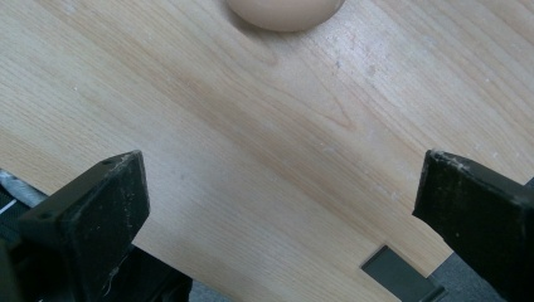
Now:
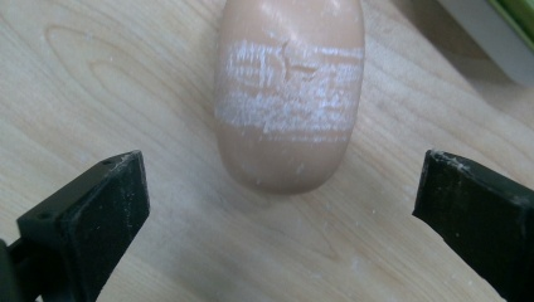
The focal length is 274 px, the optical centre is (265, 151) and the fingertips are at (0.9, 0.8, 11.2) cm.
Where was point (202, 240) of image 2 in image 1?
[205, 107]
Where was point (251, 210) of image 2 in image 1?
[256, 68]
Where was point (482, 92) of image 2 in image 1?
out of view
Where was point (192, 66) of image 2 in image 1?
out of view
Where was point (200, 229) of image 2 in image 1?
[202, 92]
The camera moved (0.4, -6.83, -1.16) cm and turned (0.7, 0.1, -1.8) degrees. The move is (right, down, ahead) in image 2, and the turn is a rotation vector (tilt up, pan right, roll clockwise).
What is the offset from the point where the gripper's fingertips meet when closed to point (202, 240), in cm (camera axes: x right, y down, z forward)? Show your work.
Match in image 1: (205, 107)
Lens distortion: small
With the camera's turn undone = (205, 107) rotated by (-0.7, -0.1, 1.8) degrees = (206, 109)
Disparity in y = 109 - 240 = -131 px
Pixels from centre = 109 - 151 = -42 px
Depth = (focal length · move down - pixels from centre · move ahead) / disparity = (274 · (-6.83) - (-42) · (-1.16)) / (-131) = (-1871.42 - 48.72) / (-131) = -1920.14 / (-131) = 14.7 cm
Right of the camera = (x - centre x) · depth / focal length = (202 - 265) · 14.7 / 274 = -3.4 cm
Down from the camera = (y - centre y) · depth / focal length = (240 - 151) · 14.7 / 274 = 4.8 cm
From the fingertips = (right, down, depth) - fingertips = (-3.4, 4.8, 14.7) - (0.9, 0.8, 11.2) = (-4.3, 4.0, 3.5) cm
Would closing now pinch that exact spot? no
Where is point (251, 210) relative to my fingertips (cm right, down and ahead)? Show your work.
Match in image 1: (256, 68)
Lens distortion: small
With the camera's turn undone = (256, 68) rotated by (-0.7, -0.1, 1.8) degrees = (258, 71)
Disparity in y = 71 - 210 = -139 px
Pixels from centre = 71 - 151 = -80 px
Depth = (focal length · move down - pixels from centre · move ahead) / disparity = (274 · (-6.83) - (-80) · (-1.16)) / (-139) = (-1871.42 - 92.8) / (-139) = -1964.22 / (-139) = 14.1 cm
Right of the camera = (x - centre x) · depth / focal length = (251 - 265) · 14.1 / 274 = -0.7 cm
Down from the camera = (y - centre y) · depth / focal length = (210 - 151) · 14.1 / 274 = 3.0 cm
From the fingertips = (right, down, depth) - fingertips = (-0.7, 3.0, 14.1) - (0.9, 0.8, 11.2) = (-1.6, 2.2, 2.9) cm
Would closing now pinch that exact spot? no
